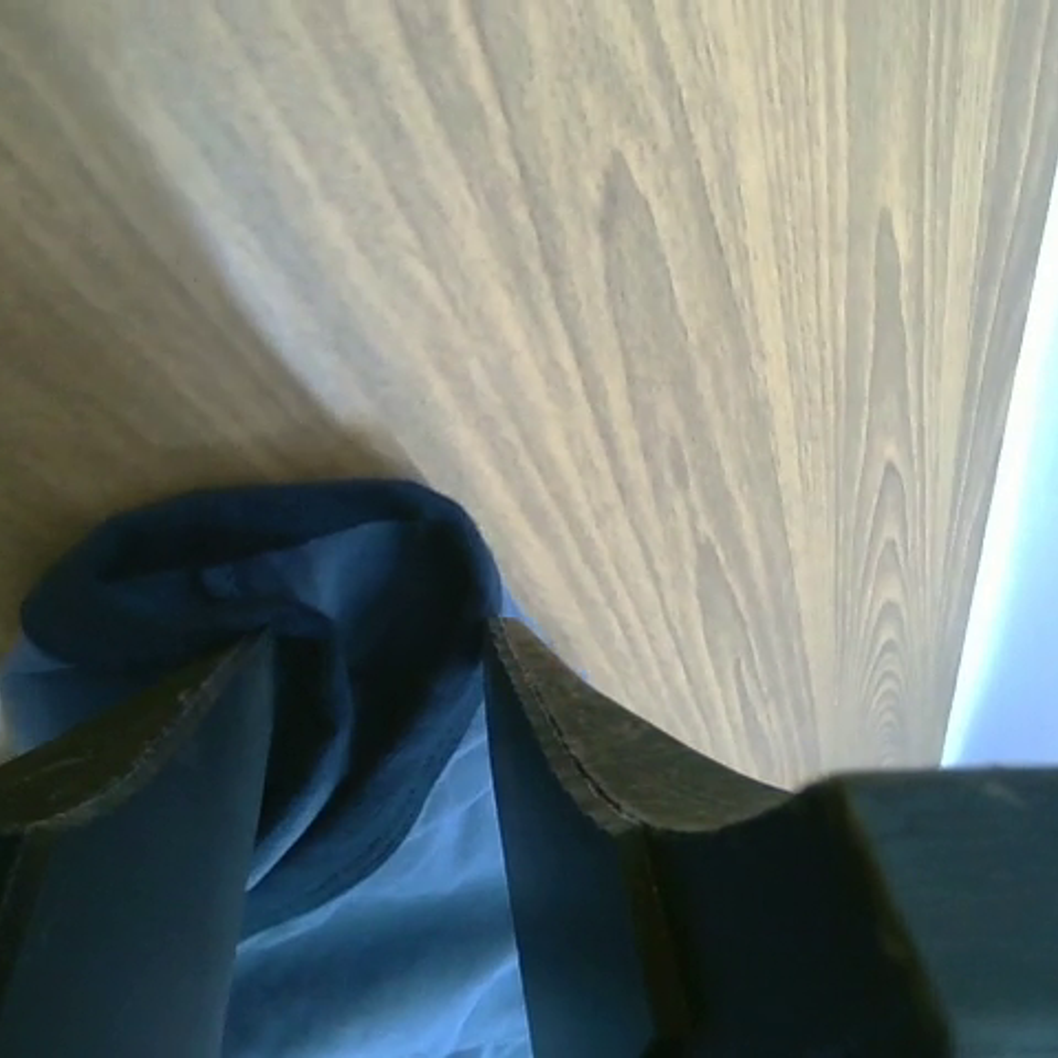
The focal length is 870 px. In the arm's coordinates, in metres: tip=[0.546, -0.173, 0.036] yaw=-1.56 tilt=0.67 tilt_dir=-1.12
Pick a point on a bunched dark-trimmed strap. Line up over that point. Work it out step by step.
Bunched dark-trimmed strap: pixel (254, 574)
Going straight down, the gripper lands at: (366, 624)
Gap right in the image ≈ -0.018 m
Gap up in the image ≈ 0.018 m
Image right, in the arm's axes = (cos(yaw), sin(yaw)) = (cos(-1.56), sin(-1.56)) = (0.011, -1.000)
Image up, in the arm's axes = (-sin(yaw), cos(yaw)) = (1.000, 0.011)
Move = gap right × image right + gap up × image up = -0.018 × (0.011, -1.000) + 0.018 × (1.000, 0.011) = (0.018, 0.018) m
New position = tip + move = (0.546, -0.173) + (0.018, 0.018) = (0.564, -0.155) m
Distance to move = √(0.018² + 0.018²) = 0.025 m
Lined up to begin with (within 0.02 m)? 0.025 ≥ 0.02, so no
